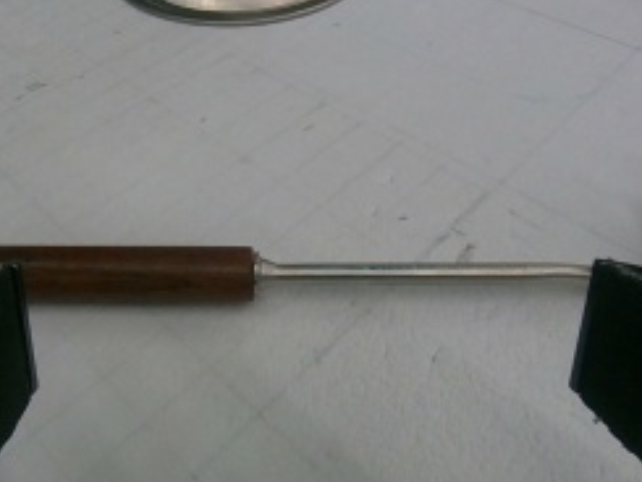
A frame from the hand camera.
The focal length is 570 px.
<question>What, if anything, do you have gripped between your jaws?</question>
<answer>Nothing clearly gripped</answer>
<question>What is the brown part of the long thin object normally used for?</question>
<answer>It is a handle, used for holding the object.</answer>
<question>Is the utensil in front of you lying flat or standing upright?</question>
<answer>It is lying flat on the surface.</answer>
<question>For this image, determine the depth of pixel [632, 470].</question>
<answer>About 15.3 cm.</answer>
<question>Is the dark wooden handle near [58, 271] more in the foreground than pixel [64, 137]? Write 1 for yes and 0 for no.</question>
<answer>1</answer>
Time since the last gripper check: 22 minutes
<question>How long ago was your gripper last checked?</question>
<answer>Your gripper was last checked 22 minutes ago.</answer>
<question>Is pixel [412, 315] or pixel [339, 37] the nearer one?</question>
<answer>Pixel [412, 315].</answer>
